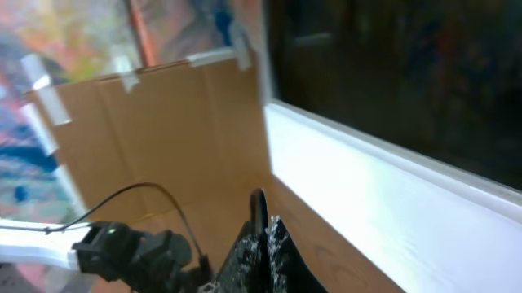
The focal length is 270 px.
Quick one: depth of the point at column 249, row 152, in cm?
124 cm
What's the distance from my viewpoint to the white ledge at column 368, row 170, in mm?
695 mm
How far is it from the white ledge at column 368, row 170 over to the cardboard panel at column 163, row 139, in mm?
780 mm
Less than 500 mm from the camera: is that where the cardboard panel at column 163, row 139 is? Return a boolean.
false
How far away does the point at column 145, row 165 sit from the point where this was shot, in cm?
108 cm
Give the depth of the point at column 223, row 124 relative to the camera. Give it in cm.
115 cm
